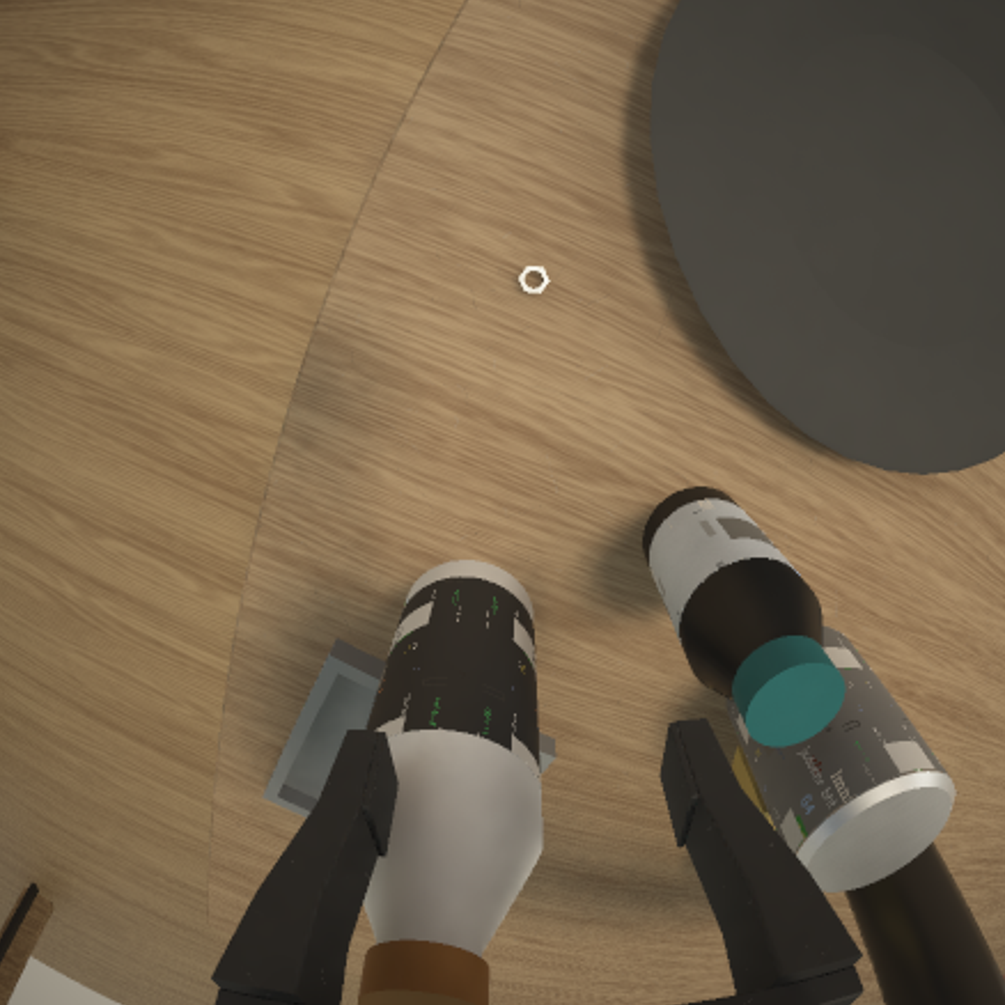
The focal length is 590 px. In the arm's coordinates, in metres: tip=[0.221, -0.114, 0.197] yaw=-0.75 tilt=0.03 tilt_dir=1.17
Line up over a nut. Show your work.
Nut: pixel (528, 271)
Spot straight below the gripper: (524, 538)
Gap right in the image ≈ 0.004 m
Gap up in the image ≈ 0.106 m
Image right, in the arm's axes = (cos(yaw), sin(yaw)) = (cos(-0.75), sin(-0.75)) = (0.732, -0.682)
Image up, in the arm's axes = (-sin(yaw), cos(yaw)) = (0.682, 0.732)
Move = gap right × image right + gap up × image up = 0.004 × (0.732, -0.682) + 0.106 × (0.682, 0.732) = (0.075, 0.075) m
Goal = tip + move = (0.221, -0.114) + (0.075, 0.075) = (0.296, -0.039) m
Length of the move = √(0.075² + 0.075²) = 0.106 m
Lined up already (within 0.02 m)? 0.106 ≥ 0.02, so no
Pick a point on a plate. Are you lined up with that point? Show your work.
Plate: pixel (884, 212)
Spot straight below the gripper: (524, 538)
Gap right in the image ≈ 0.148 m
Gap up in the image ≈ 0.142 m
Image right, in the arm's axes = (cos(yaw), sin(yaw)) = (cos(-0.75), sin(-0.75)) = (0.732, -0.682)
Image up, in the arm's axes = (-sin(yaw), cos(yaw)) = (0.682, 0.732)
Move = gap right × image right + gap up × image up = 0.148 × (0.732, -0.682) + 0.142 × (0.682, 0.732) = (0.205, 0.003) m
Goal = tip + move = (0.221, -0.114) + (0.205, 0.003) = (0.426, -0.111) m
Length of the move = √(0.205² + 0.003²) = 0.205 m
Lined up (within 0.02 m)? 0.205 ≥ 0.02, so no
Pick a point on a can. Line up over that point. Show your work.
Can: pixel (852, 783)
Spot straight below the gripper: (524, 538)
Gap right in the image ≈ 0.114 m
Gap up in the image ≈ -0.055 m
Image right, in the arm's axes = (cos(yaw), sin(yaw)) = (cos(-0.75), sin(-0.75)) = (0.732, -0.682)
Image up, in the arm's axes = (-sin(yaw), cos(yaw)) = (0.682, 0.732)
Move = gap right × image right + gap up × image up = 0.114 × (0.732, -0.682) + (-0.055) × (0.682, 0.732) = (0.046, -0.118) m
Goal = tip + move = (0.221, -0.114) + (0.046, -0.118) = (0.267, -0.232) m
Length of the move = √(0.046² + (-0.118)²) = 0.127 m
Lined up already (within 0.02 m)? 0.127 ≥ 0.02, so no
